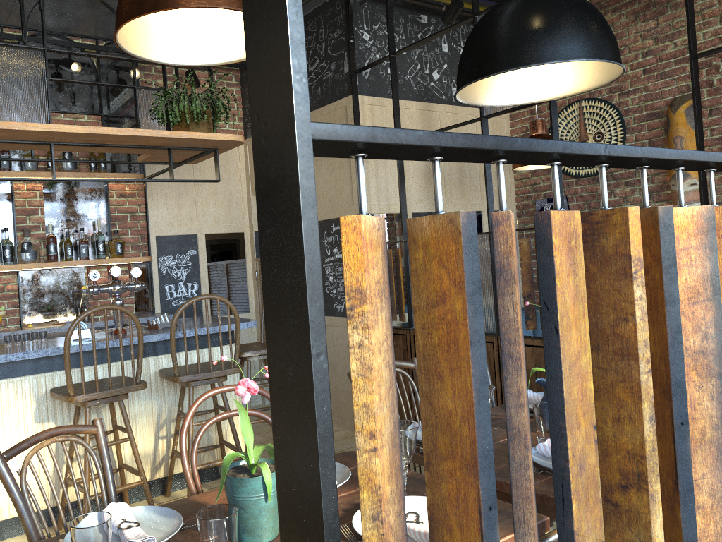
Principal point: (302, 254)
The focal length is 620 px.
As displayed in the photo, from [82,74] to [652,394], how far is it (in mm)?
5321

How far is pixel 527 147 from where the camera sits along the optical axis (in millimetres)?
468

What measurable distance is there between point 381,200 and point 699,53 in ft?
7.72

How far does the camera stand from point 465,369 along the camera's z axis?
0.43 meters

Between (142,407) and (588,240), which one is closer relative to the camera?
(588,240)

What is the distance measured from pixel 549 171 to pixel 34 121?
13.1 feet

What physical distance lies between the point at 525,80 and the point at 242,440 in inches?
112

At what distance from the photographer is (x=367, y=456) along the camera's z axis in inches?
15.1

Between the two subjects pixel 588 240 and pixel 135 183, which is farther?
pixel 135 183

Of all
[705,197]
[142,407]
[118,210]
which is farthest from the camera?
[118,210]

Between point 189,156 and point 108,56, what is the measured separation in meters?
0.88

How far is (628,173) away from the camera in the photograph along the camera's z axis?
184 inches

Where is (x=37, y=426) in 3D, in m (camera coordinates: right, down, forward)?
(-1.42, 0.92, 3.34)

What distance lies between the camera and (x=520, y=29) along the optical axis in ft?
6.07

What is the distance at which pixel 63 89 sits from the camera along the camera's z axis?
5058 millimetres

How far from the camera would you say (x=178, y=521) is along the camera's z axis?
4.89ft

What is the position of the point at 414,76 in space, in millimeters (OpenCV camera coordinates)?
(887, -1414, 4928)

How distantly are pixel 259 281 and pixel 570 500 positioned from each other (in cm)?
539

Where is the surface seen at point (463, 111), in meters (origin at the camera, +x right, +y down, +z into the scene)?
(1.35, -1.20, 5.20)

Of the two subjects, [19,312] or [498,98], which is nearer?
[498,98]

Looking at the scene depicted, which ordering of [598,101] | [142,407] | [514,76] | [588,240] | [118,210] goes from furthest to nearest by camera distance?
[118,210], [598,101], [142,407], [514,76], [588,240]

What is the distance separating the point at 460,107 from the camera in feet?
17.0

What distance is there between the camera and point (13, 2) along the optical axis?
4.42 m
